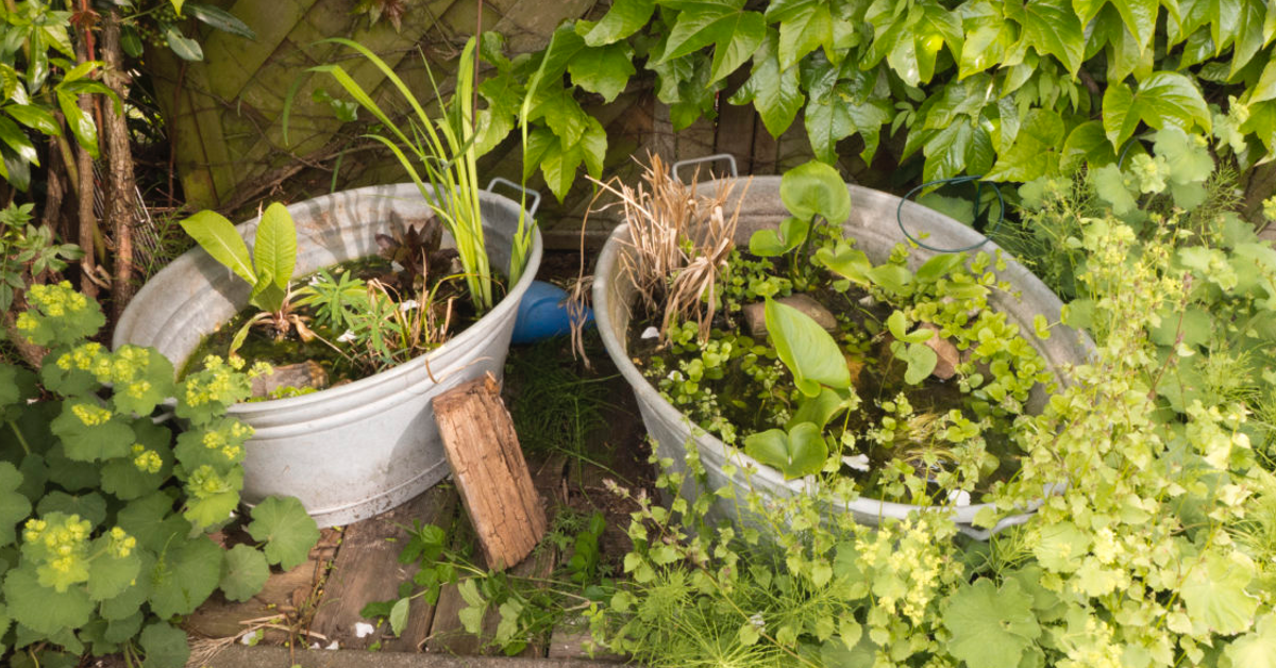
<question>From this vantage point, how far off is the ivy leaf at (x=1153, y=105)?</question>
<answer>about 5 ft</answer>
<question>From this vantage point, how far off is the wooden log?</question>
<answer>about 5 ft</answer>
<question>From this vantage point, how far off is the dried grass clump?</question>
<answer>about 5 ft</answer>
<question>From this vantage point, how far off is the small rock at (x=793, y=301)?</question>
<answer>about 6 ft</answer>
<question>From this vantage point, how far off is point (x=205, y=81)?</question>
<answer>about 6 ft</answer>
<question>From this vantage point, how far off is point (x=445, y=569)?</question>
<answer>about 5 ft</answer>
